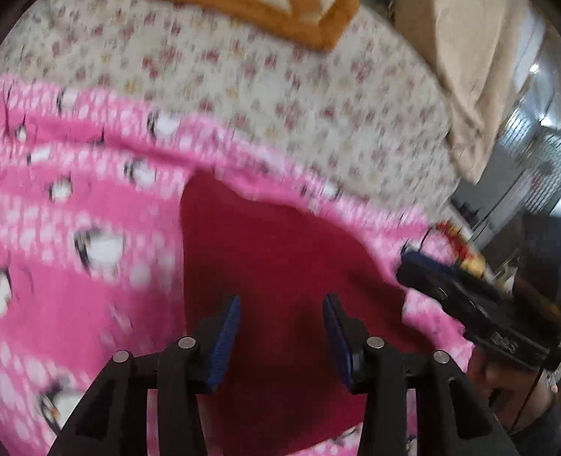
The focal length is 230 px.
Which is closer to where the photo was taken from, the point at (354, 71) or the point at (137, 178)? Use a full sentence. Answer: Between the point at (137, 178) and the point at (354, 71), the nearer to the camera turns out to be the point at (137, 178).
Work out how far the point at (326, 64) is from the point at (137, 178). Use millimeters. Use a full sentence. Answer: The point at (326, 64) and the point at (137, 178) sit about 408 millimeters from each other.
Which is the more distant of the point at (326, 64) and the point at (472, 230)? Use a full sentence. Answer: Given the point at (326, 64) and the point at (472, 230), the farther one from the lens is the point at (472, 230).
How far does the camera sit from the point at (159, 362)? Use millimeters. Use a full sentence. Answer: Looking through the camera, the point at (159, 362) is about 60 millimeters away.
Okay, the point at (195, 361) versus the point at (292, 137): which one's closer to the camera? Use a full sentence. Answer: Out of the point at (195, 361) and the point at (292, 137), closest to the camera is the point at (195, 361).
